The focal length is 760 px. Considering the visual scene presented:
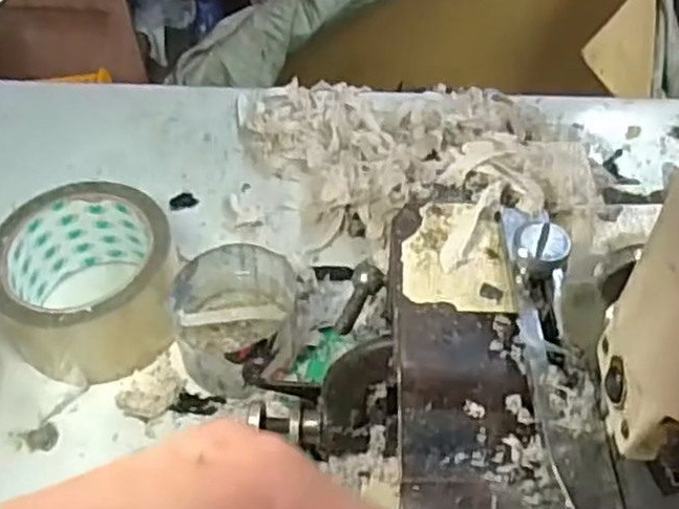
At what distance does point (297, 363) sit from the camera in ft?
1.383

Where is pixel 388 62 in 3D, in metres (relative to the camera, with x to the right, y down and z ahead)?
(0.079, -0.309, 1.221)

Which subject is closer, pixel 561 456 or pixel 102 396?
pixel 561 456

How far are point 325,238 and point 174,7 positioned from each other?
4.371 ft

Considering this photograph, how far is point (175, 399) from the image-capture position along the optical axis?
0.411 meters

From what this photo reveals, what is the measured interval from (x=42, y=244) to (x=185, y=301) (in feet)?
0.313

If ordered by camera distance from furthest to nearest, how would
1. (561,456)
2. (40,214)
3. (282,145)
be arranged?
(282,145)
(40,214)
(561,456)

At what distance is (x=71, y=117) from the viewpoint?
56.6 centimetres

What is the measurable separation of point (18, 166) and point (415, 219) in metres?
0.353

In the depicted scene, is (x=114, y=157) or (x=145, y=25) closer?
(x=114, y=157)

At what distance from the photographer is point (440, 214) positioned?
1.028ft

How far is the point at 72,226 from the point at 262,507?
0.327 meters

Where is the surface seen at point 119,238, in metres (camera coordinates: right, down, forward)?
(-0.134, -0.010, 0.455)

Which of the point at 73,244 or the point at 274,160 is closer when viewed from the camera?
the point at 73,244

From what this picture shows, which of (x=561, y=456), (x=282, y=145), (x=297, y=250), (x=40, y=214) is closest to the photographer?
(x=561, y=456)

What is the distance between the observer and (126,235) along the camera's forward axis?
45.0 centimetres

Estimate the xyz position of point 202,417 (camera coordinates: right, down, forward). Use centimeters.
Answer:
(-7.5, 8.8, 41.0)

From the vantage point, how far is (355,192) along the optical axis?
47.9 cm

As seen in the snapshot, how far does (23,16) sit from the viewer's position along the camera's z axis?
4.972ft

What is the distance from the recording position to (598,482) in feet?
0.750

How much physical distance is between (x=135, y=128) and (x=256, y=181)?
10.8 centimetres

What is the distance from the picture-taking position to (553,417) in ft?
0.795

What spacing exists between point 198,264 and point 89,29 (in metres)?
1.350
